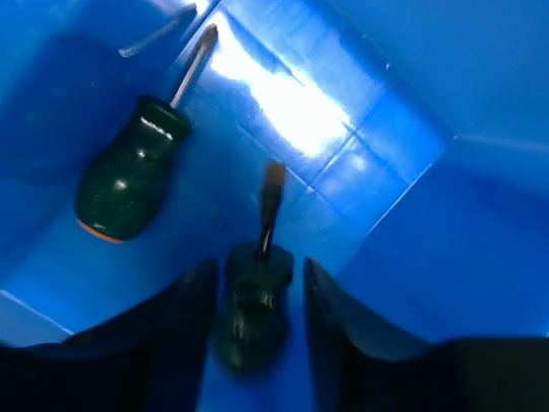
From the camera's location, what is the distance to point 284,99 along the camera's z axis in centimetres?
18.4

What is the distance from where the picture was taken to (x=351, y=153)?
0.194 metres

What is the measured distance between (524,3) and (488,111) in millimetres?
59

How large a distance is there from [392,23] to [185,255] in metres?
0.137

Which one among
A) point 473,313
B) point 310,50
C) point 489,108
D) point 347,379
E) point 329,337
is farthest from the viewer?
point 310,50

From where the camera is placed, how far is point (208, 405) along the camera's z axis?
0.708 feet

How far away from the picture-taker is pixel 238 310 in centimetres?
12.1

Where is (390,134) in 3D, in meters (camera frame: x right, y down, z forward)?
(0.057, -0.035, 0.194)

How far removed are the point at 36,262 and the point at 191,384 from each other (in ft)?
0.404

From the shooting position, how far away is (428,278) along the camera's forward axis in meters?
0.150

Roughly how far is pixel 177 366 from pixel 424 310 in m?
0.092

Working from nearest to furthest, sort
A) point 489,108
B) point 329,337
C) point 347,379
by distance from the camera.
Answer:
point 347,379 < point 329,337 < point 489,108

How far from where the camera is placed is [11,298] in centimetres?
19.1

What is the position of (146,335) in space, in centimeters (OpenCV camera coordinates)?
(-2.6, 2.6, 7.7)

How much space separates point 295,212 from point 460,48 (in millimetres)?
100

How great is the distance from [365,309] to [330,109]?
0.116 metres

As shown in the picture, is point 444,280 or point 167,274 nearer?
point 444,280

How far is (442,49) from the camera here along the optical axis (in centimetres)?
14.2

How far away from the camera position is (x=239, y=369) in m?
0.128

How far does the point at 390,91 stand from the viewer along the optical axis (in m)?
0.189

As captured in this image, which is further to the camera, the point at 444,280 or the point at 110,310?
the point at 110,310

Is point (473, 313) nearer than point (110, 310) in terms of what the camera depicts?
Yes

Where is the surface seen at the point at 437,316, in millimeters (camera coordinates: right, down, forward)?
(56, 38, 135)
